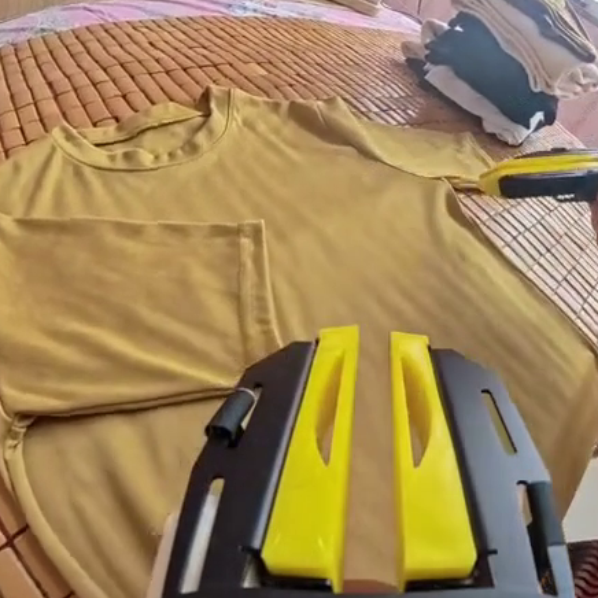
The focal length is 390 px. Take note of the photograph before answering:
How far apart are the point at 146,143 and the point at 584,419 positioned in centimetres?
50.4

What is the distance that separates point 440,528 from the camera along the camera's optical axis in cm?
5.9

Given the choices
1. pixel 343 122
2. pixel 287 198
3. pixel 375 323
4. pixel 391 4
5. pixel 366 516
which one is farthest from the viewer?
pixel 391 4

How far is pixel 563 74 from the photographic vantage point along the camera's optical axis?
46.5cm

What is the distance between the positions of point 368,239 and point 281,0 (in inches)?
34.16

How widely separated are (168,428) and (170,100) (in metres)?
0.377

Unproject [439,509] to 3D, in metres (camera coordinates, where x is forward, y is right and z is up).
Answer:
(0.063, 0.025, -0.040)

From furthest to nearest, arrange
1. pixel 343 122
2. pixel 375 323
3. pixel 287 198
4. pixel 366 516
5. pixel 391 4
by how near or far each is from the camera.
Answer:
1. pixel 391 4
2. pixel 343 122
3. pixel 287 198
4. pixel 375 323
5. pixel 366 516

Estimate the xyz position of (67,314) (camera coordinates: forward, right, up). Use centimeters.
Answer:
(23.6, -15.4, -0.8)

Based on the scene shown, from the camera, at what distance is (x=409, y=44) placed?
700 millimetres

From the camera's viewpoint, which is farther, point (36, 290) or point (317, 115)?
point (317, 115)

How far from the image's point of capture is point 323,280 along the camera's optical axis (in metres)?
0.305

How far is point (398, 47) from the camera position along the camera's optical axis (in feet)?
2.693

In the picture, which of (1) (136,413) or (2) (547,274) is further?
(2) (547,274)

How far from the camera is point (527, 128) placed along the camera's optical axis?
1.992 ft

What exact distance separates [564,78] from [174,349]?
67.8cm

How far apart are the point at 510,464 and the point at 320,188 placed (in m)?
0.341

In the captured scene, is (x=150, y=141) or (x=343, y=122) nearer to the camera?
(x=150, y=141)

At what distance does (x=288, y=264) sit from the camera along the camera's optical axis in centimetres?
30.7

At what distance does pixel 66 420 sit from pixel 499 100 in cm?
76.3

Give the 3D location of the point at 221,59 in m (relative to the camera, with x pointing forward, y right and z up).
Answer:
(0.508, -0.126, 0.345)

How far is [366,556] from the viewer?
18.6cm

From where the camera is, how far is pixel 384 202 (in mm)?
383
